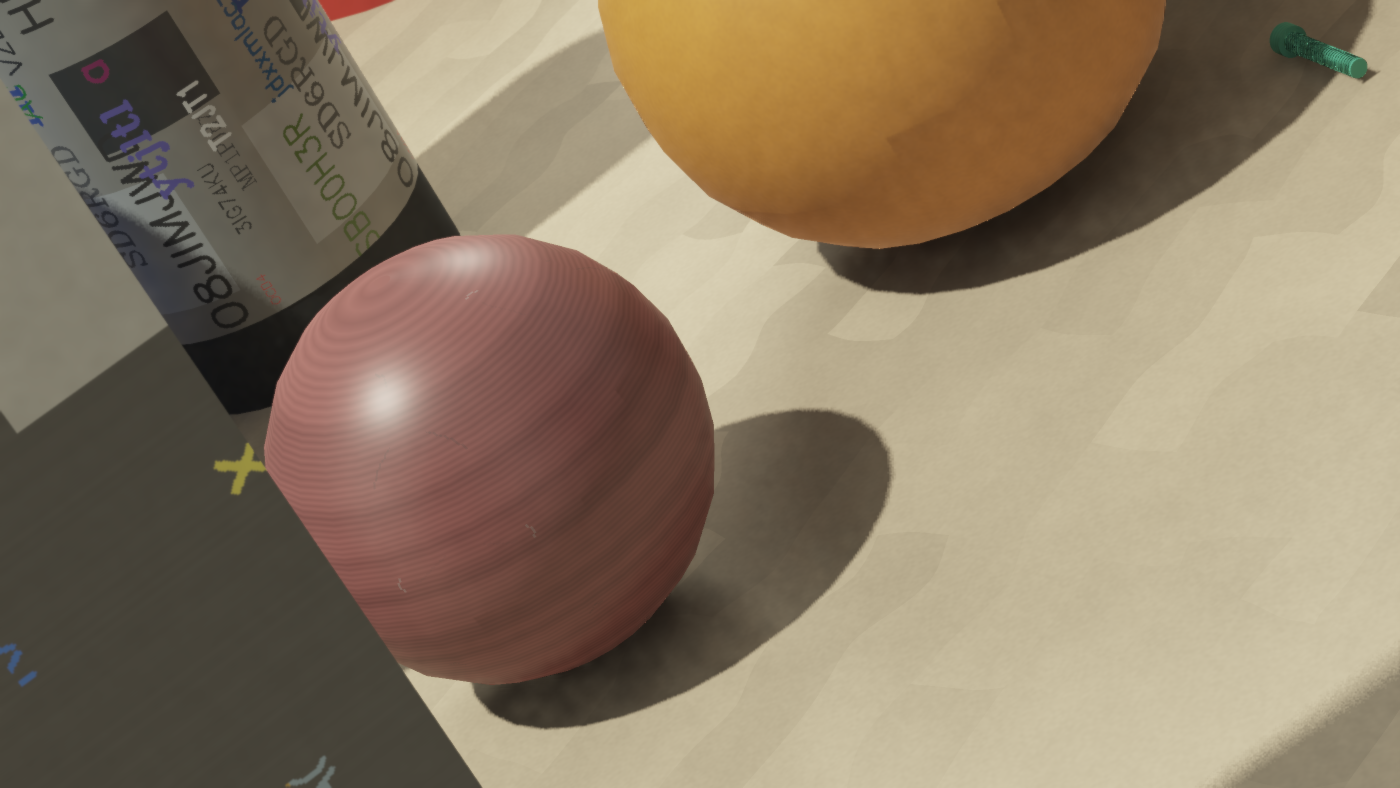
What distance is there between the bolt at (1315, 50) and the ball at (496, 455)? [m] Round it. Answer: 0.14 m.
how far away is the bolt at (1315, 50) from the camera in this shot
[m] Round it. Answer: 0.44 m.
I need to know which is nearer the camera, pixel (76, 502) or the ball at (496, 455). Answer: Pixel (76, 502).
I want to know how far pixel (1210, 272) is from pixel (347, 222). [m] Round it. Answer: 0.15 m.
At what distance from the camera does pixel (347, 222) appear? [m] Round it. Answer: 0.50 m.
